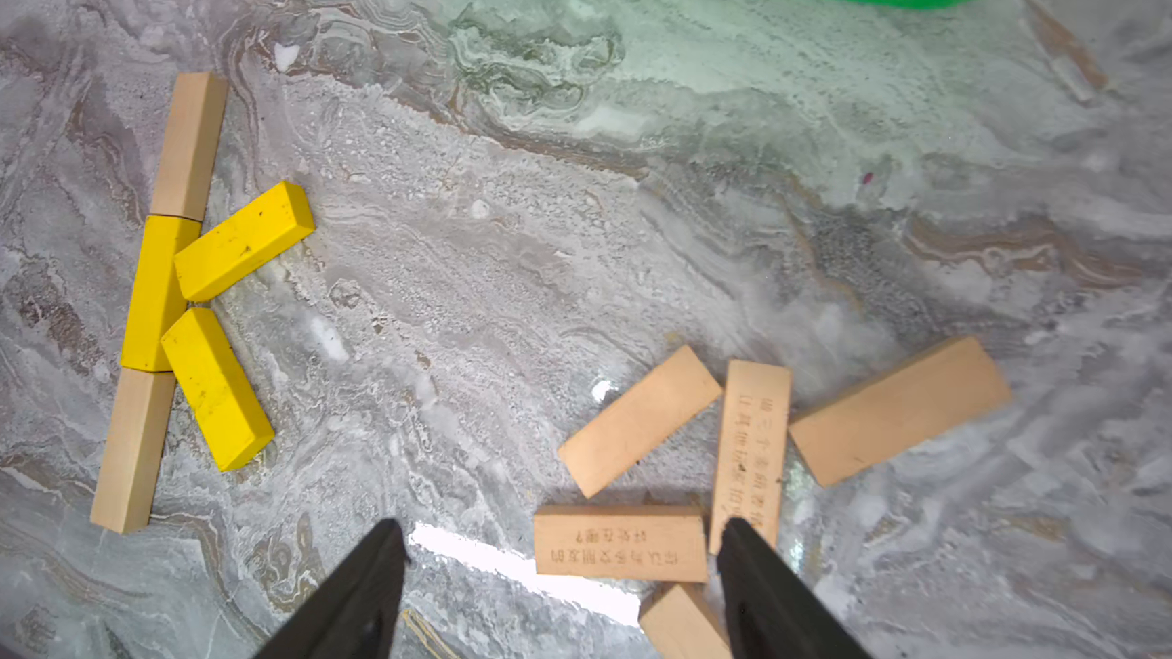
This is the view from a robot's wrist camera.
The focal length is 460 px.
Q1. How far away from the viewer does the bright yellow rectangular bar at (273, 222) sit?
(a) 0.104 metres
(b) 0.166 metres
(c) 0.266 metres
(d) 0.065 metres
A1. (c) 0.266 metres

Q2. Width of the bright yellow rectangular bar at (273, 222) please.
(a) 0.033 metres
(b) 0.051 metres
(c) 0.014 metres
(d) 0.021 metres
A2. (a) 0.033 metres

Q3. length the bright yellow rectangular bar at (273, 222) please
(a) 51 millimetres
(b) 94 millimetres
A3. (b) 94 millimetres

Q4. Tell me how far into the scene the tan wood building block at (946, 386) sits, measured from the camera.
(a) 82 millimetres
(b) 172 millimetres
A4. (b) 172 millimetres

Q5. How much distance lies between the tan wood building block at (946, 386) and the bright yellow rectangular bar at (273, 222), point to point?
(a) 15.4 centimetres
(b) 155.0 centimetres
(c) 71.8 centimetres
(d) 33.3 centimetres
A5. (d) 33.3 centimetres

